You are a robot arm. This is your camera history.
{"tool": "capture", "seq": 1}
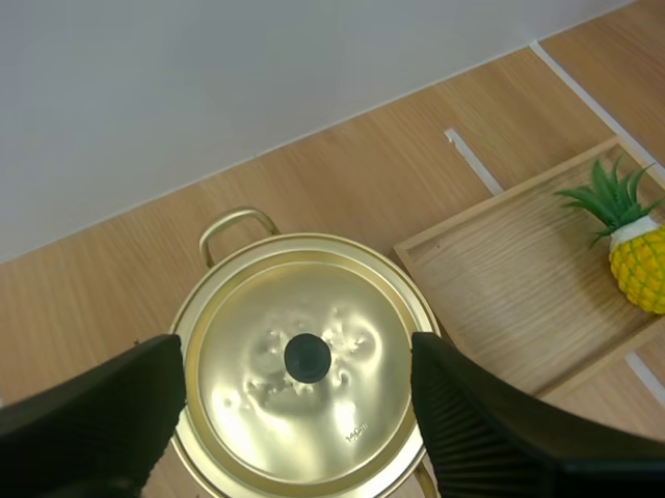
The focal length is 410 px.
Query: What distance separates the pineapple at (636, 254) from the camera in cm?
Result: 30.9 cm
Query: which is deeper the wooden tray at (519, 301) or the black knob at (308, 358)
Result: the wooden tray
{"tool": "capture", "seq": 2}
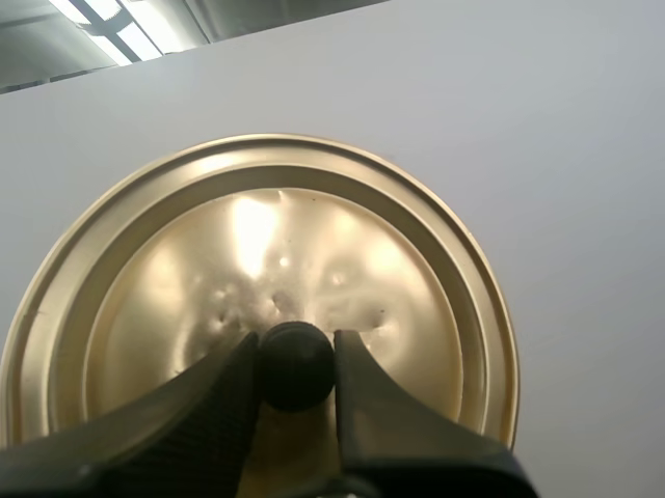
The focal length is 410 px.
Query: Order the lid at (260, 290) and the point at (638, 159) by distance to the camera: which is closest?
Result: the lid at (260, 290)
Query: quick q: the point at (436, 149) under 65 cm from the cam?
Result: yep
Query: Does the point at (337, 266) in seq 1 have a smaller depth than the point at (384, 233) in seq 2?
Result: nope
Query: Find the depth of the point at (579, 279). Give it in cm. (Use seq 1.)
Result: 34.6 cm
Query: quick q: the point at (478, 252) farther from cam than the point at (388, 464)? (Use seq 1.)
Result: yep
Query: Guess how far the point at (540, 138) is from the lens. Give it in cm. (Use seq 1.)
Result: 41.4 cm
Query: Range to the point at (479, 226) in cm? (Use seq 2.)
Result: 30.4 cm
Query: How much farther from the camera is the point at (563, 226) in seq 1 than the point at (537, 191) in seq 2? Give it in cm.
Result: 5.3 cm
